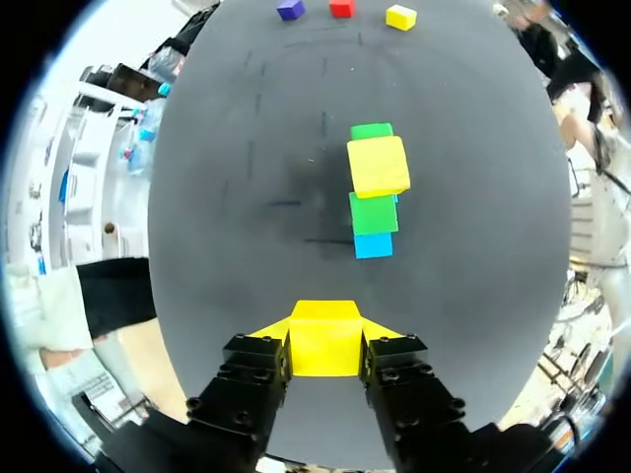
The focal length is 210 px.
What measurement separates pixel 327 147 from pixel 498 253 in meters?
0.220

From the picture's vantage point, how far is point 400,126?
18.0 cm

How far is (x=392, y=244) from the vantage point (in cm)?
19.2

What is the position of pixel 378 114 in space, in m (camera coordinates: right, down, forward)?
(0.055, -0.132, 0.183)

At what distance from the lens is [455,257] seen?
18.1 centimetres

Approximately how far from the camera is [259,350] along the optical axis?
0.068 meters

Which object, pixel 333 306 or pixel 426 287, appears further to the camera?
pixel 426 287

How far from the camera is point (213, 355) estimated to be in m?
0.247

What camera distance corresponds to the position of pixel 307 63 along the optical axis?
189 mm

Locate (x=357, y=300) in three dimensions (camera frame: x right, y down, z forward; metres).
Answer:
(0.033, 0.060, 0.203)

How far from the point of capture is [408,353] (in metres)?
0.065

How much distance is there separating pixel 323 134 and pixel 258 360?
203 millimetres

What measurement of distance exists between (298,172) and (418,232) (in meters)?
0.134

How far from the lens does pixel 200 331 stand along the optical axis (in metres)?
0.246

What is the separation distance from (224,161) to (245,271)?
0.136 metres

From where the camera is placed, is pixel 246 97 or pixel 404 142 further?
pixel 246 97

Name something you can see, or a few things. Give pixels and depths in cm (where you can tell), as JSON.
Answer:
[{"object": "purple cube", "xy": [291, 9]}, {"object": "top yellow cube", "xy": [377, 166], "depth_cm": 10.4}]

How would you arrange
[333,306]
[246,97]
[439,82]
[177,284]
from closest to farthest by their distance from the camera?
[333,306] → [439,82] → [246,97] → [177,284]
